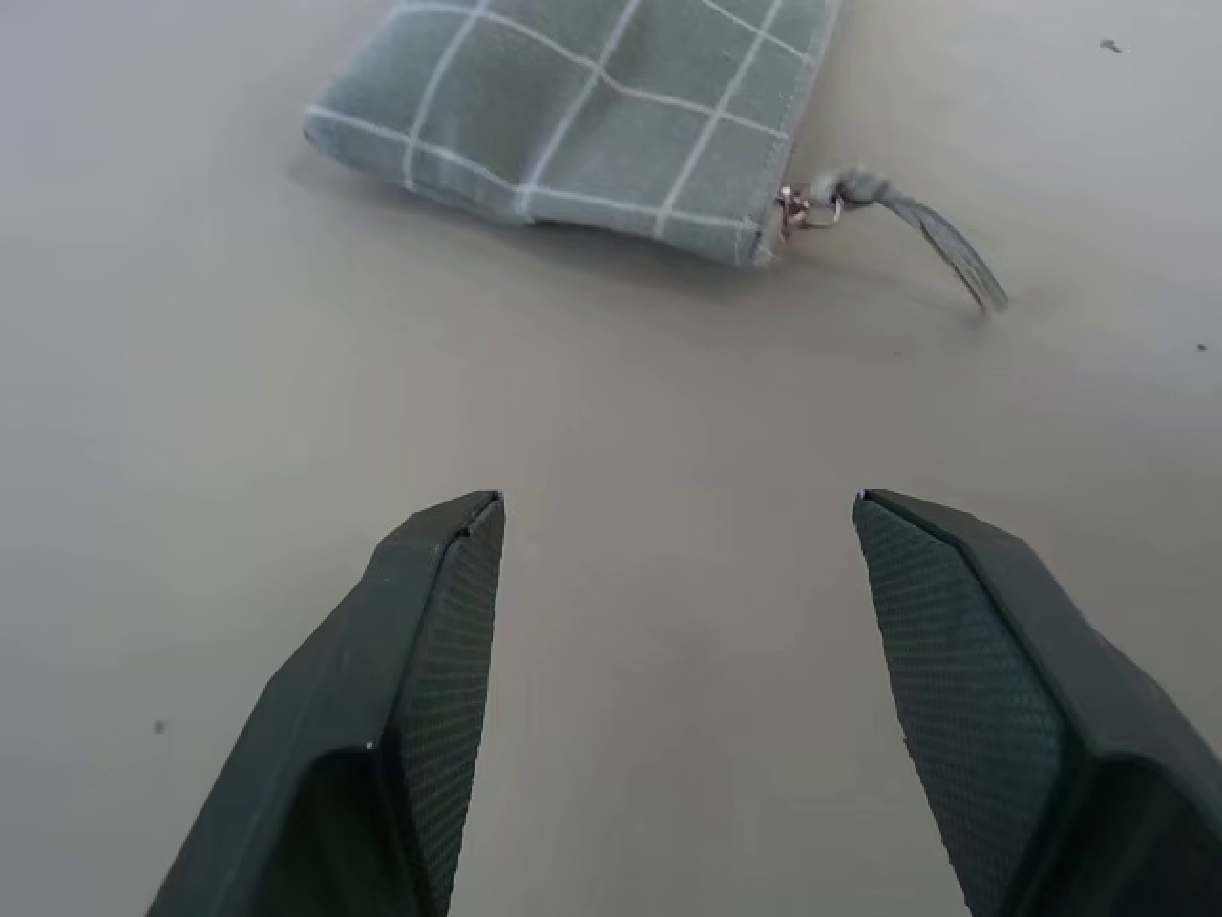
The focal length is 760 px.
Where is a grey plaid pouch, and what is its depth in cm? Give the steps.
Pixel: (621, 115)
Edge pixels: (306, 133), (793, 133)
Span in the image = 793 − 306 = 487 px
Actual span ≈ 11.5 cm
Distance from the camera = focal length × actual span / span in the image = 760 × 11.5 / 487 = 17.9 cm
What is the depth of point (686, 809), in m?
0.086
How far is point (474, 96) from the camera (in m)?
0.175
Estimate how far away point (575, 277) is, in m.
0.167
